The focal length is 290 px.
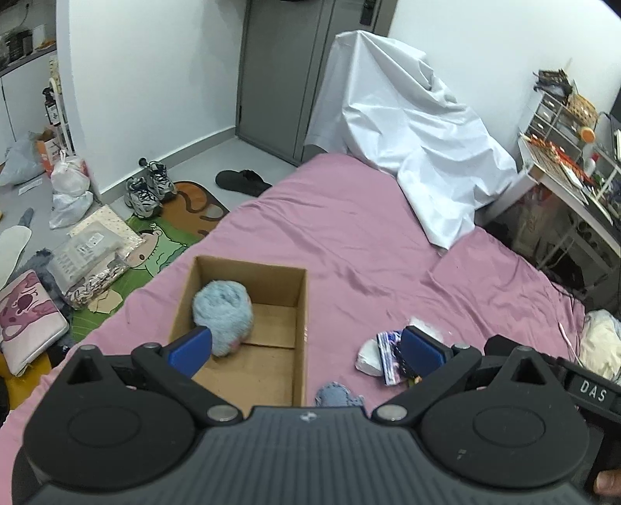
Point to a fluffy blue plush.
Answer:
(223, 311)

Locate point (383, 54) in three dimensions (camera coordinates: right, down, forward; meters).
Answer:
(0.215, -0.578, 0.646)

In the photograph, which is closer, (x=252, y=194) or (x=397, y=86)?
(x=397, y=86)

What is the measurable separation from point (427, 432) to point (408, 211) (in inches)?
24.58

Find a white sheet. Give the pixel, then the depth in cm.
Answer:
(408,136), 75.4 cm

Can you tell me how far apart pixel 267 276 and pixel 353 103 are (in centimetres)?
55.9

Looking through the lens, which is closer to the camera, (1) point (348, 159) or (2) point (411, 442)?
(2) point (411, 442)

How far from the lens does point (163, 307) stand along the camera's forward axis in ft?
1.276

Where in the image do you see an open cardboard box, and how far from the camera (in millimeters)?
(301, 311), 355 millimeters

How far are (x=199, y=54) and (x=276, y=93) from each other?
45.6 cm

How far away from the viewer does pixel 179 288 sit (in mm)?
415

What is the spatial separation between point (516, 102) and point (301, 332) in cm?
104.8

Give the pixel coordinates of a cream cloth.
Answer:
[602,346]

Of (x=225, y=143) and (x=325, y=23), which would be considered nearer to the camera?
(x=325, y=23)

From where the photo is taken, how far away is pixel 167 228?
3.520 feet

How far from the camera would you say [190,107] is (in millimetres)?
1232

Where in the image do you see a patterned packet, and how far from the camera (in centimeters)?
[388, 350], 35.1 centimeters

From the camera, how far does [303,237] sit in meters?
0.513

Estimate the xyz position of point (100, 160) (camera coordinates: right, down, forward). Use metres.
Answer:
(-0.906, -0.433, 0.973)

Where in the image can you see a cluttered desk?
(563, 175)

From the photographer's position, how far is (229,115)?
1495 mm

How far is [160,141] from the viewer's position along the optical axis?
120.9 cm

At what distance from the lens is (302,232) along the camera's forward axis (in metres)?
0.518
